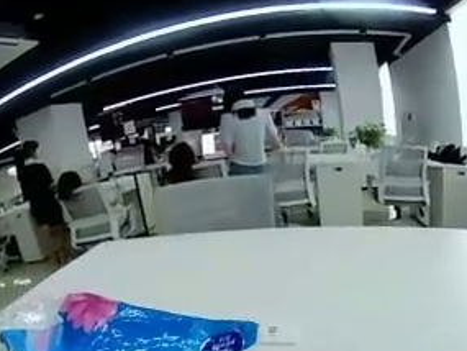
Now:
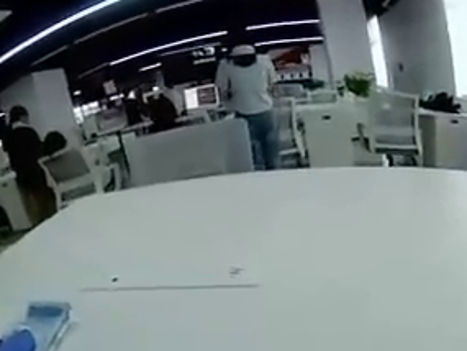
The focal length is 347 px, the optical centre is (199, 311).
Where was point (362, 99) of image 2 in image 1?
[373, 151]
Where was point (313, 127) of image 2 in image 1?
[325, 178]
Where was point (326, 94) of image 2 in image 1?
[338, 144]
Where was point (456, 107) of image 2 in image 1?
[463, 158]
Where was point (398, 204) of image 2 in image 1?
[413, 267]
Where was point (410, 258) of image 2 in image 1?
[424, 320]
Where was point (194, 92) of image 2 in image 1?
[210, 138]
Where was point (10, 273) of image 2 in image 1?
hidden
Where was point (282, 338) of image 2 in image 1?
out of view
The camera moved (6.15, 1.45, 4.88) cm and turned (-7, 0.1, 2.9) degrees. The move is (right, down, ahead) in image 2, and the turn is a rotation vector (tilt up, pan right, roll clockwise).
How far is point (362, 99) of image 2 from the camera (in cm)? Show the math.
In image 1: (373, 151)
Lens distortion: too large to triangulate
Depth by eye ≈ 244.3 cm
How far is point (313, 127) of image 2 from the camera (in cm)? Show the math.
In image 1: (325, 178)
Lens distortion: too large to triangulate
Depth by eye ≈ 253.2 cm
